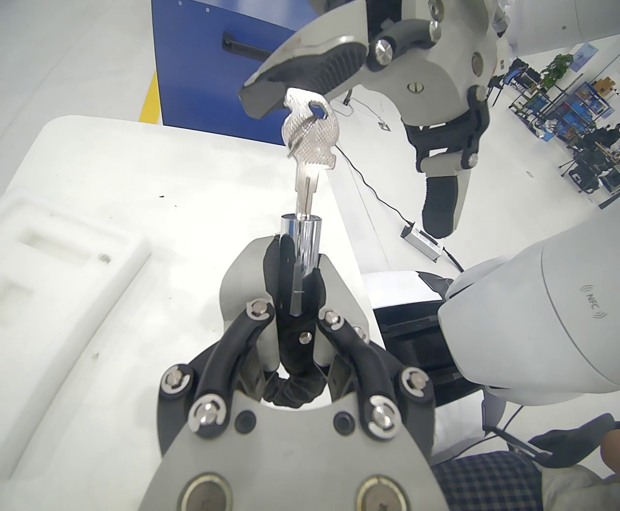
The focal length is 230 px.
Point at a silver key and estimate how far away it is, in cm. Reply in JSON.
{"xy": [308, 133], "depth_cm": 9.5}
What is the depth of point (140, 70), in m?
1.525
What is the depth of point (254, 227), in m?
0.440
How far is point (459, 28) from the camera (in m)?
0.091
